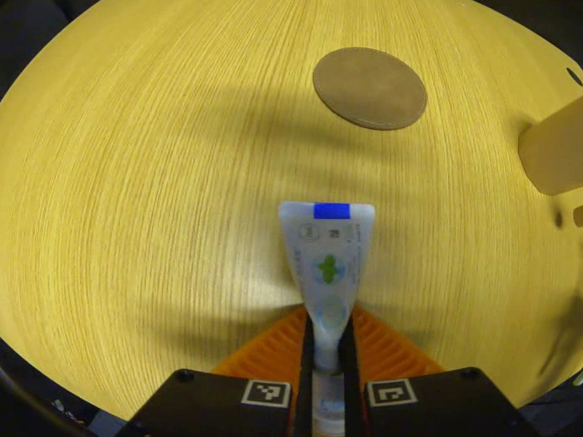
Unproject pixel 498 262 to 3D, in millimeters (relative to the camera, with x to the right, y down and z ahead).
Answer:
(167, 45, 167)

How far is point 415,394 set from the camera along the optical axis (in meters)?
0.060

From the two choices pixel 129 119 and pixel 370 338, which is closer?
pixel 370 338

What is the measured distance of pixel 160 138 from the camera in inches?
6.60

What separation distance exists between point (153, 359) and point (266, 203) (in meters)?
0.150

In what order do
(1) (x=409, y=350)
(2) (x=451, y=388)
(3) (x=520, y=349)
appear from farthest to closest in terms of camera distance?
(3) (x=520, y=349) > (1) (x=409, y=350) > (2) (x=451, y=388)

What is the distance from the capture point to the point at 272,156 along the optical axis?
0.556ft

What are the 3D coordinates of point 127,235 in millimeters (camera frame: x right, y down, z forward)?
(-112, 14, 157)

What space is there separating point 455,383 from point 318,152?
0.163m

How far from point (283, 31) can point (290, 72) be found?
66mm

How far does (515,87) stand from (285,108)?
297mm

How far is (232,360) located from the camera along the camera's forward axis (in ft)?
0.309

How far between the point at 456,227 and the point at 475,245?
0.97 inches

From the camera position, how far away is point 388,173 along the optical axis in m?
0.172

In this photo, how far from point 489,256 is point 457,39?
302 mm

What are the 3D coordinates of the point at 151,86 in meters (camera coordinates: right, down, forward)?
(-0.123, -0.120, 0.174)

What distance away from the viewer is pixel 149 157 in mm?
165

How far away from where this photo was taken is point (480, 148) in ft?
0.598

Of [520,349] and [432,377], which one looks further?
[520,349]

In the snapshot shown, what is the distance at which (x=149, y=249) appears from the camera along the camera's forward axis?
156 mm

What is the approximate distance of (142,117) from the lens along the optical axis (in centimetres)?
16.9

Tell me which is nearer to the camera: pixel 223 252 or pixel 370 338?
pixel 370 338

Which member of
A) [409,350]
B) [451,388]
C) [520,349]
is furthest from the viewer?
[520,349]
